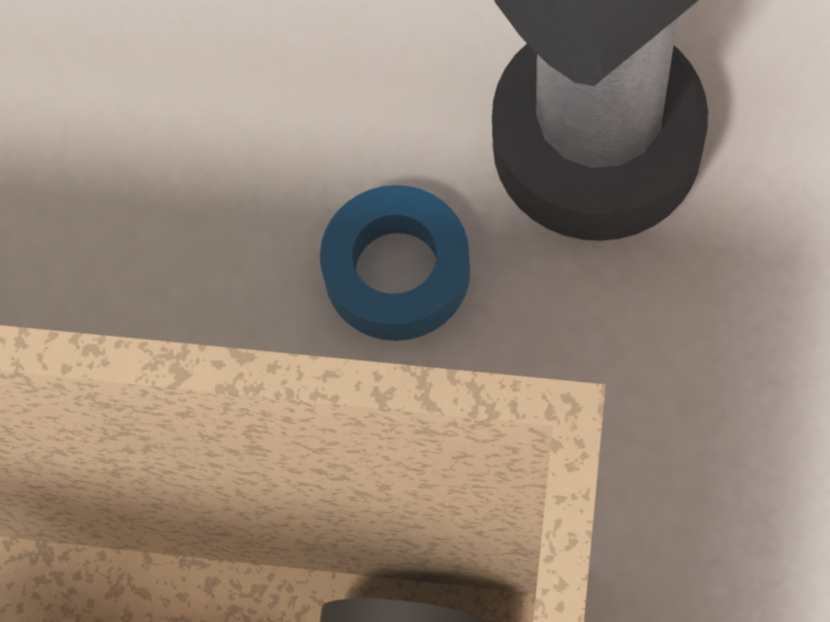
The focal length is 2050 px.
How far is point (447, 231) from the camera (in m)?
0.78
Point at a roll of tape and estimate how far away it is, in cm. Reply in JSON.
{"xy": [380, 221], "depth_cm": 78.4}
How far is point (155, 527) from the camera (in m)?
0.71
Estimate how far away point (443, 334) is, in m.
0.78
